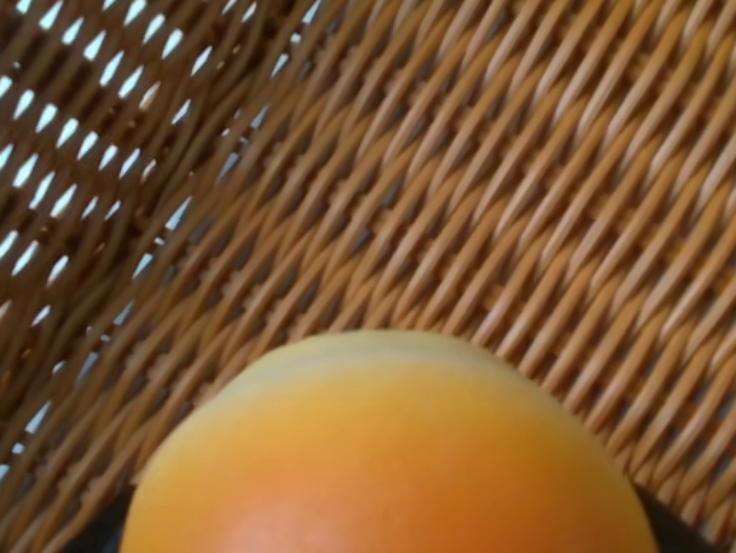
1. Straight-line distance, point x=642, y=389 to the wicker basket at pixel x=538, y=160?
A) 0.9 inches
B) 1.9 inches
B
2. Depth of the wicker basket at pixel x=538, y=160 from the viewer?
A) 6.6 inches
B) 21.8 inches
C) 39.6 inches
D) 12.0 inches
A
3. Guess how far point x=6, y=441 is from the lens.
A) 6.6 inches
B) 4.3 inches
A
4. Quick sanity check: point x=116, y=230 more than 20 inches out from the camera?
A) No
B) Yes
A
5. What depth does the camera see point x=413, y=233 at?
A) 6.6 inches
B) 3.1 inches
A
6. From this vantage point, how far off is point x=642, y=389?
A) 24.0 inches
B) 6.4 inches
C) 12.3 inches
B
